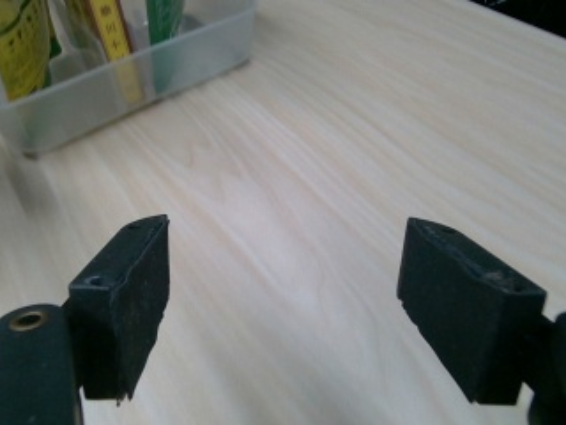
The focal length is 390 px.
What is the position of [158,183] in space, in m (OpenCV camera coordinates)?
(-0.086, -0.020, 0.258)

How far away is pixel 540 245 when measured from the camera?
0.788 ft

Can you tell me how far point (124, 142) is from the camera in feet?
0.919

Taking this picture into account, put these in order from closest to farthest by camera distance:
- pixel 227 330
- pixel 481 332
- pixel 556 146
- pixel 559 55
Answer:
pixel 481 332 < pixel 227 330 < pixel 556 146 < pixel 559 55

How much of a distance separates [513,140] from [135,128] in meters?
0.283

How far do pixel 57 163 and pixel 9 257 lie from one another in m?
0.079

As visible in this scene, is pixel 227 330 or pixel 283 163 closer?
pixel 227 330

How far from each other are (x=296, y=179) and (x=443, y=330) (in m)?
0.188

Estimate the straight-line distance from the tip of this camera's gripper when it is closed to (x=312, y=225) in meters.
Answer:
0.130

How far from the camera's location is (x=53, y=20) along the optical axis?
32.9 cm

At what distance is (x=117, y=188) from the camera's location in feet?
0.831

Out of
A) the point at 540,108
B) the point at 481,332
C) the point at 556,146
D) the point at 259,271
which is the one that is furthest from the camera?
the point at 540,108

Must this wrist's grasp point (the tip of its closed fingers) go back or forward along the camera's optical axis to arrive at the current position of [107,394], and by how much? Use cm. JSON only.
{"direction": "back", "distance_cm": 4.4}

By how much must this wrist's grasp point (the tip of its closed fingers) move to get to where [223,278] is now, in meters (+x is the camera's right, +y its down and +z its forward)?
(-0.032, 0.031, 0.103)

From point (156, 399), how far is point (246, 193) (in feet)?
0.435

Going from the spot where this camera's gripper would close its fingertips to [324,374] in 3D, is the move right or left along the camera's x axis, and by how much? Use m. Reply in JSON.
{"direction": "right", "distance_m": 0.022}

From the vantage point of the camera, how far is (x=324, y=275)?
22.1 cm

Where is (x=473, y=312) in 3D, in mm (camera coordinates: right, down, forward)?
(35, 19, 75)

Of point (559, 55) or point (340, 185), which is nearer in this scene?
point (340, 185)

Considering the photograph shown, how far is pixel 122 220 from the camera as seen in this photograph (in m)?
0.237

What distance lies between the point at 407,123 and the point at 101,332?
28.5 centimetres

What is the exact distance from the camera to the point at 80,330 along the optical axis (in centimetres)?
6.5

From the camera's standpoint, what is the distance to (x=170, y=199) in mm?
249

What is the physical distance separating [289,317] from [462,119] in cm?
21.3

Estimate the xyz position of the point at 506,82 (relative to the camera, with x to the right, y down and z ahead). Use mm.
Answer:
(187, -109, 340)

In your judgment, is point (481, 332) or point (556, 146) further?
point (556, 146)

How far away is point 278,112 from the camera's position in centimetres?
30.8
